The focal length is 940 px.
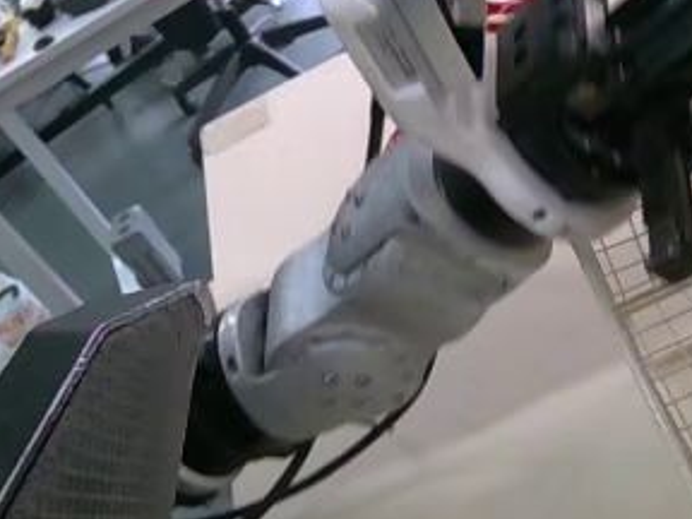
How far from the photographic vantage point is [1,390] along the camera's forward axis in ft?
0.247

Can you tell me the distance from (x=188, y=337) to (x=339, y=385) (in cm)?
22.7

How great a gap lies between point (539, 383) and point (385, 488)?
0.082 metres

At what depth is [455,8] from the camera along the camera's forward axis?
0.762ft

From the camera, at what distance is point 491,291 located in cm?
30.5

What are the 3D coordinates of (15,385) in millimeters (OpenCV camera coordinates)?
(-25, 10, 75)

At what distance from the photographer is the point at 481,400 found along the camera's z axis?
418mm

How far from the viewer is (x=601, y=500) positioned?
34.9cm

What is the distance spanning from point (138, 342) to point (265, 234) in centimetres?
53.0

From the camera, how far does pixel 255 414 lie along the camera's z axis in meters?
0.340

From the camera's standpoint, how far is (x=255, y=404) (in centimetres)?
33.6

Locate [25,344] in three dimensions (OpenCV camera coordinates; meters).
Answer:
(-0.027, 0.007, 0.082)

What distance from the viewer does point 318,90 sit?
735 mm

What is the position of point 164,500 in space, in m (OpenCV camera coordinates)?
(-0.017, 0.023, 0.091)

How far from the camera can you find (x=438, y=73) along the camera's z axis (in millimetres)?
236
